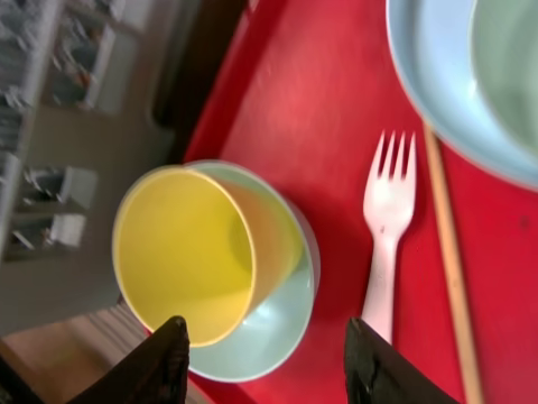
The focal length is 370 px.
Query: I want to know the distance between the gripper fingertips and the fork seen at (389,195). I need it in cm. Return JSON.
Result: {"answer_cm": 12.1}
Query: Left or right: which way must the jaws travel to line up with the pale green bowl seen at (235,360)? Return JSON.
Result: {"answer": "left"}
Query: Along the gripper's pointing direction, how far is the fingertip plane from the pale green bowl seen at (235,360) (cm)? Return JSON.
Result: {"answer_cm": 7.7}
